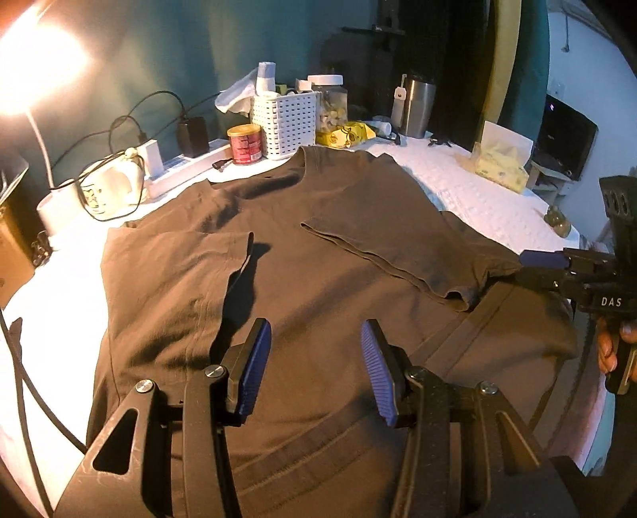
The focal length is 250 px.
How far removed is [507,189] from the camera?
37.2 cm

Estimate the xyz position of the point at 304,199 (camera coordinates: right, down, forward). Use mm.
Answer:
(-16, -80, 298)

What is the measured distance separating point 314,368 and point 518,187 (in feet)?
1.676

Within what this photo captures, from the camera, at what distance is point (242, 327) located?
178mm

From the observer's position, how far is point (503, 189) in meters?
0.368

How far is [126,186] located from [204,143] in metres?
0.151

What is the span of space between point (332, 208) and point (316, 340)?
0.162 meters

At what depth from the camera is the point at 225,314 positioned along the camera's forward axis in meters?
0.185

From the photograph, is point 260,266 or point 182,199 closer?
point 260,266

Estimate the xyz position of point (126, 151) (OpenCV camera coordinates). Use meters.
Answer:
(-0.277, -0.163, 0.249)

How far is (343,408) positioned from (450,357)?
0.091 meters

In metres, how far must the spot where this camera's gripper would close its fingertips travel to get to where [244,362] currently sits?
0.056

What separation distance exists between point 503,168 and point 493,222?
178 mm

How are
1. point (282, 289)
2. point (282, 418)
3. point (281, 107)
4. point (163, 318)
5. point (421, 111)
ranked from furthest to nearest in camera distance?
point (421, 111), point (281, 107), point (282, 289), point (163, 318), point (282, 418)

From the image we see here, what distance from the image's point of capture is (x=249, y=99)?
34.4cm

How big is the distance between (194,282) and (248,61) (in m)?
0.382

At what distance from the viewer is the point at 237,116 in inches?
14.88

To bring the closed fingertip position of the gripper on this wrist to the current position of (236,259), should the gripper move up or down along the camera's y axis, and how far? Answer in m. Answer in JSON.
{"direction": "up", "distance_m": 0.038}

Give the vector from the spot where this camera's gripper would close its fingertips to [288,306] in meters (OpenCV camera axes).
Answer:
(-0.023, -0.001, 0.062)

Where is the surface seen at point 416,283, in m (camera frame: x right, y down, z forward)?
(0.090, 0.018, 0.210)

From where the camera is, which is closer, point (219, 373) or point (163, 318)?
point (219, 373)

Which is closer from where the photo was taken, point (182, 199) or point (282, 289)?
point (282, 289)

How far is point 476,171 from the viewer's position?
1.279 feet

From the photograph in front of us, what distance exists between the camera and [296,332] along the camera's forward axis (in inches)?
7.00

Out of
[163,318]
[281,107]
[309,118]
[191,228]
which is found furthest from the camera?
[309,118]

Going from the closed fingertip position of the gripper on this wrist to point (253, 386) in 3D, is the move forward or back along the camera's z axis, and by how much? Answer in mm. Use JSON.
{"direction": "back", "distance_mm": 51}

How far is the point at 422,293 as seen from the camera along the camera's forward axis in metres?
0.205
